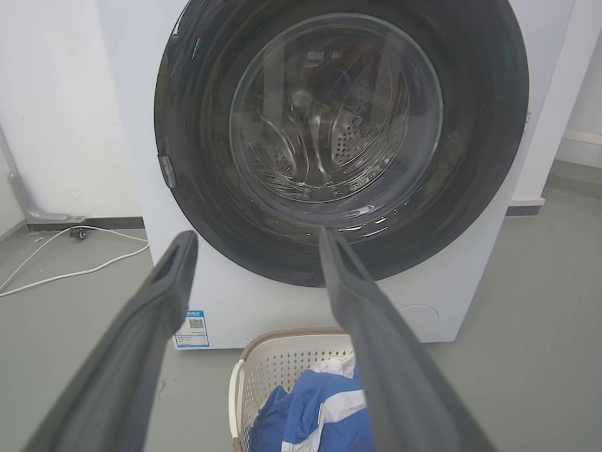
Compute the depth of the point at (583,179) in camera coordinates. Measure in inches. Approx. 59.0in.
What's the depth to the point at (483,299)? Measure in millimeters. Approx. 864mm.
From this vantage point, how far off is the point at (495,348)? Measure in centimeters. Approx. 72.7cm.
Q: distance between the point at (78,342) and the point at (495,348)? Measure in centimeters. Approx. 97.0cm.
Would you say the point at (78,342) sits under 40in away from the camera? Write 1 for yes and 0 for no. 1
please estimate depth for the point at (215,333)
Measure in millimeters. Approx. 628mm.
